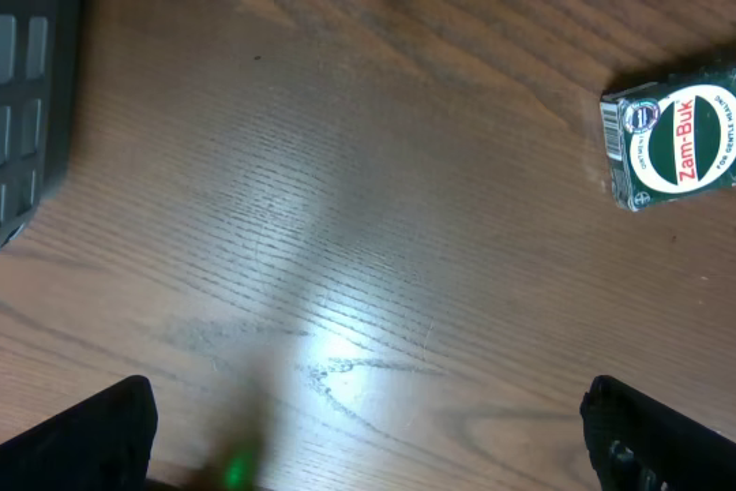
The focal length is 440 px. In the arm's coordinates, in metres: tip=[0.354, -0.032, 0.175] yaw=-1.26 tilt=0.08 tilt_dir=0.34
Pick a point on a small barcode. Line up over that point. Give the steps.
Small barcode: at (608, 108)
Where the gripper would land: (364, 190)
Error right in the image ≈ 0.131 m
Error up in the image ≈ 0.050 m
Image right, in the arm's axes = (cos(yaw), sin(yaw)) = (cos(-1.26), sin(-1.26)) = (0.306, -0.952)
Image up, in the arm's axes = (-sin(yaw), cos(yaw)) = (0.952, 0.306)
Move = error right · image right + error up · image up = 0.131 · (0.306, -0.952) + 0.050 · (0.952, 0.306) = (0.088, -0.109) m
Target = tip + move = (0.354, -0.032) + (0.088, -0.109) = (0.442, -0.141) m
Distance to move = √(0.088² + (-0.109)²) = 0.140 m
Lined up to begin with (within 0.02 m)? 0.140 ≥ 0.02, so no
